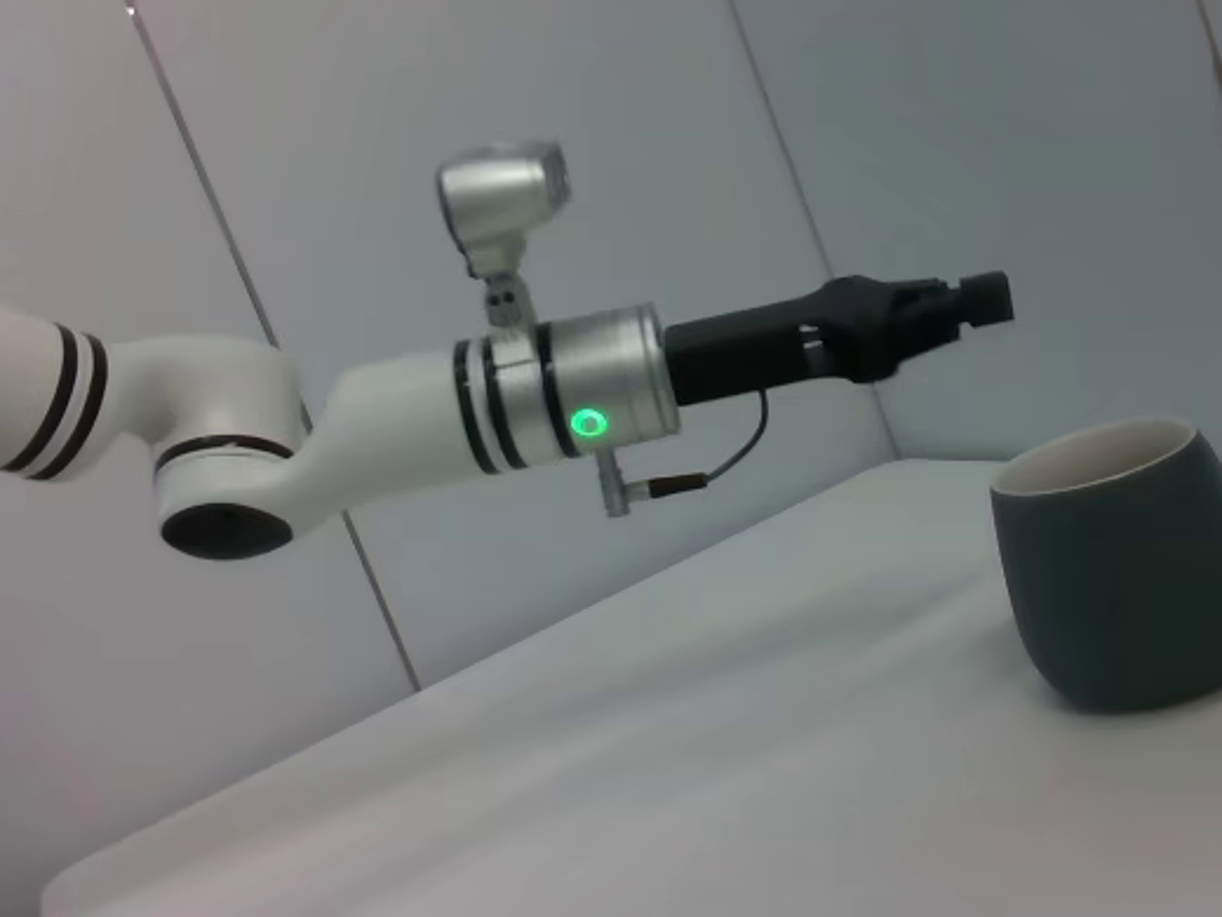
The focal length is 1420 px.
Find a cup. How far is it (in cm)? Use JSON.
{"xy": [1138, 588], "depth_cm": 50.8}
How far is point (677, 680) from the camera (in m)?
0.734
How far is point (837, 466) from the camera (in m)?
1.022
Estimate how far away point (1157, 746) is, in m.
0.496
